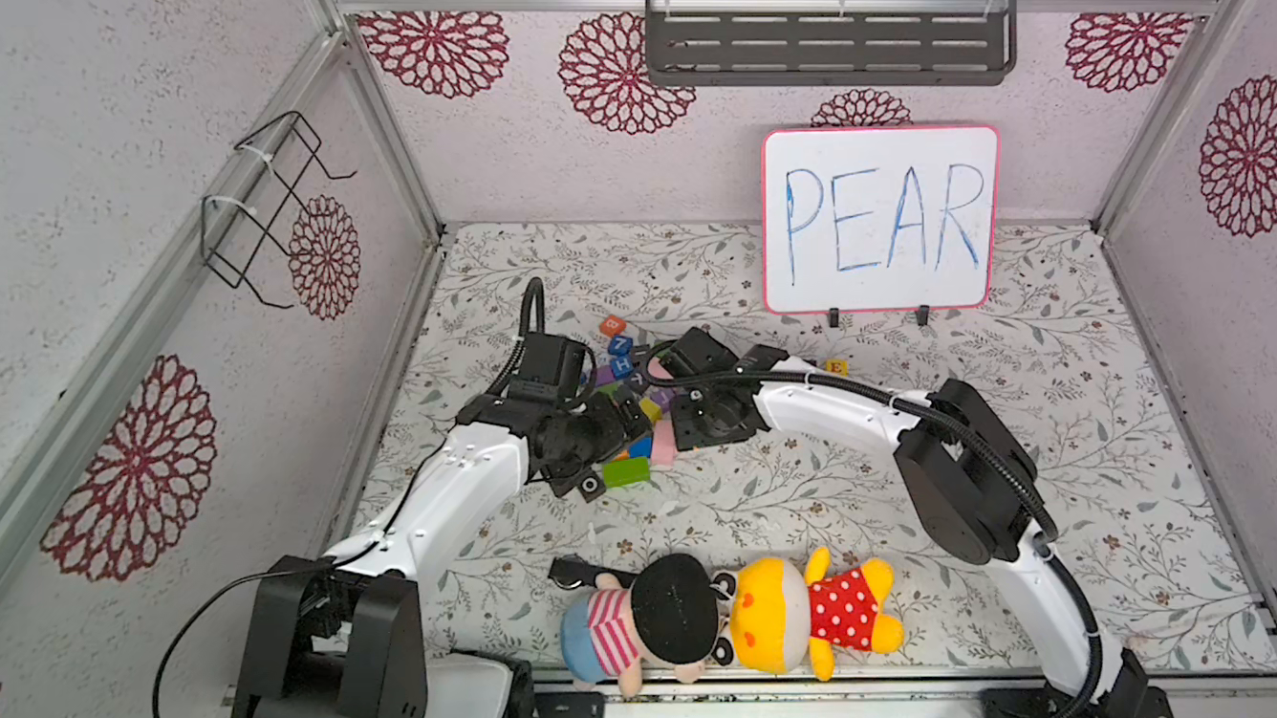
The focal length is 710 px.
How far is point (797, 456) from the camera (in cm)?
96.4
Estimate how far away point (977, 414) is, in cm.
59.0
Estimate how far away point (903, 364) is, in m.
1.059
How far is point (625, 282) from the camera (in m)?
1.161
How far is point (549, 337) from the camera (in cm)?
70.3
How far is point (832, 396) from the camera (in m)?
0.649
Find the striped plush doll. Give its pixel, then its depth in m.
(666, 618), 0.743 m
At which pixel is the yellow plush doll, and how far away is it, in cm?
(781, 617), 76.2 cm
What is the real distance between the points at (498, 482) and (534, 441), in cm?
5.4
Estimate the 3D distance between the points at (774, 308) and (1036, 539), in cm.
55.5
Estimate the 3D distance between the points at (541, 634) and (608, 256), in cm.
59.3
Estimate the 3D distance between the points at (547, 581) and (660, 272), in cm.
50.7
